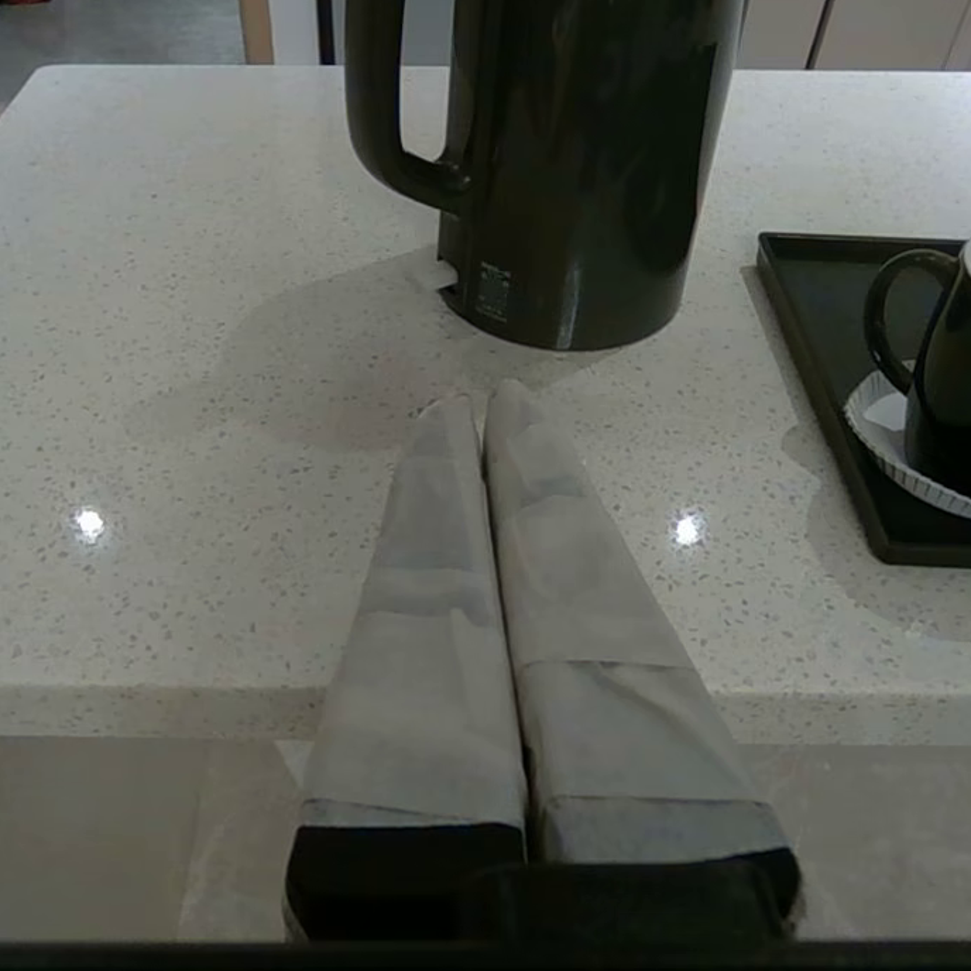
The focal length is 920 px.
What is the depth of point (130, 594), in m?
0.365
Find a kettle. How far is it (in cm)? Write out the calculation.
Pixel: (579, 139)
Edges: (354, 153), (713, 153)
Apparent size = 713 - 354 = 359 px
Real size ≈ 17.1 cm
Depth = focal length * real size / apparent size = 920 * 17.1 / 359 = 43.8 cm
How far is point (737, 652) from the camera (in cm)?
34.8
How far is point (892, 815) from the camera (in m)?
1.154
